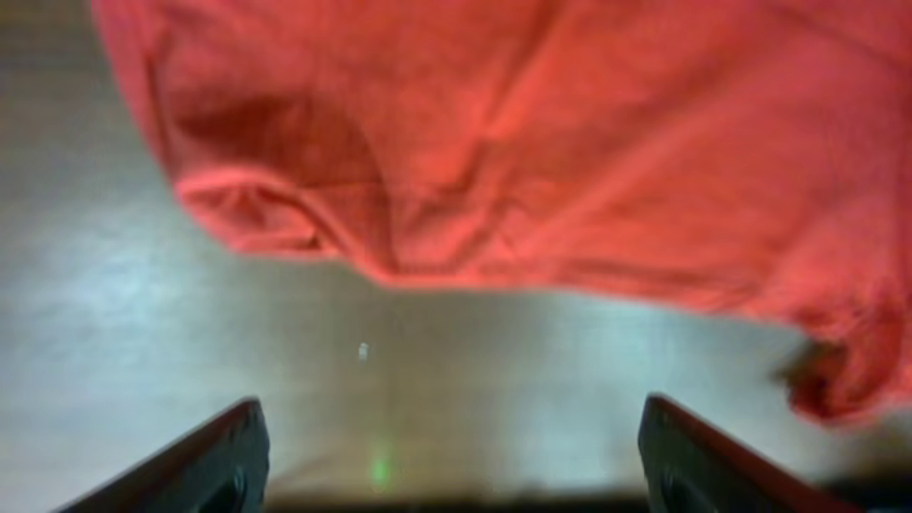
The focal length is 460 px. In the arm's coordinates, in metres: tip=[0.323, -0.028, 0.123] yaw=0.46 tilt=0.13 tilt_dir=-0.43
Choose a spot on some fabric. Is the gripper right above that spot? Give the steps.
Fabric: pixel (641, 148)
Spot straight below the gripper: (432, 176)
Error right in the picture ≈ 0.095 m
Error up in the picture ≈ 0.011 m
Picture right, in the arm's axes = (cos(yaw), sin(yaw)) = (cos(0.46), sin(0.46)) = (0.896, 0.444)
Picture up, in the arm's axes = (-sin(yaw), cos(yaw)) = (-0.444, 0.896)
Move = error right · picture right + error up · picture up = 0.095 · (0.896, 0.444) + 0.011 · (-0.444, 0.896) = (0.080, 0.052) m
New position = tip + move = (0.323, -0.028) + (0.080, 0.052) = (0.403, 0.024) m
Length of the move = √(0.080² + 0.052²) = 0.095 m
Lined up (within 0.02 m)? 0.095 ≥ 0.02, so no
